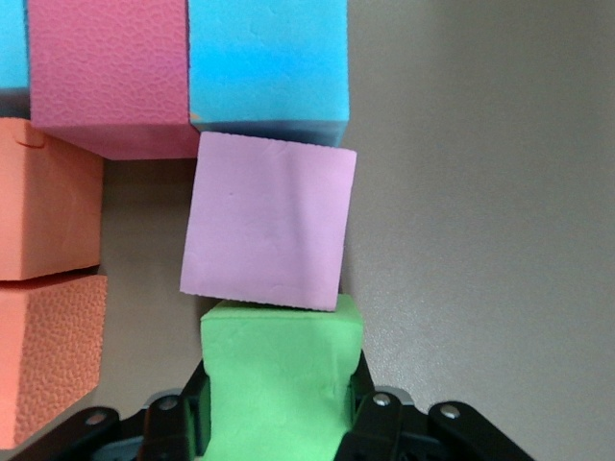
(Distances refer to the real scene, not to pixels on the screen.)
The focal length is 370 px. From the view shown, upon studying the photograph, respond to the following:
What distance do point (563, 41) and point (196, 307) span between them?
0.25m

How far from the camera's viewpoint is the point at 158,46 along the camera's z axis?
0.14m

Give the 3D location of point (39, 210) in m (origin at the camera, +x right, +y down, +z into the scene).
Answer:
(-0.108, -0.009, 0.148)

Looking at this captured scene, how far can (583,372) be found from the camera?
0.655 feet

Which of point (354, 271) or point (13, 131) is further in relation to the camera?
point (354, 271)

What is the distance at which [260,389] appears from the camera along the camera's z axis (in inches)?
5.09

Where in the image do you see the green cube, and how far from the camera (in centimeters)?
[280, 371], 12.9 centimeters

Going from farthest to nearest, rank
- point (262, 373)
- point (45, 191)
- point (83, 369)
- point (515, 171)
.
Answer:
point (515, 171) > point (83, 369) > point (45, 191) > point (262, 373)

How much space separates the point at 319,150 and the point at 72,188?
0.385 feet

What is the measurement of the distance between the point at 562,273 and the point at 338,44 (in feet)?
0.55

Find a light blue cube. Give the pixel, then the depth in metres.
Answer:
(268,59), 0.139 metres

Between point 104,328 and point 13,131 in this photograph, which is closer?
point 13,131

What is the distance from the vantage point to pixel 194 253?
13.7cm

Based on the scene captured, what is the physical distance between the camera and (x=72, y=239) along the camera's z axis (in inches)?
6.73

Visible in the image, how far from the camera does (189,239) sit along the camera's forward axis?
0.450ft

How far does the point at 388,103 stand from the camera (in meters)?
0.20

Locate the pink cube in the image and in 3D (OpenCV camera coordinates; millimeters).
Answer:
(268, 221), at (-15, -4, 138)

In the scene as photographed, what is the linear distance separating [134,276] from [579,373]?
24.6cm

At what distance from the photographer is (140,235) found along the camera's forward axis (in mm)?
197

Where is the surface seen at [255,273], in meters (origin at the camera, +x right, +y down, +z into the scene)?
(-0.020, 0.015, 0.138)
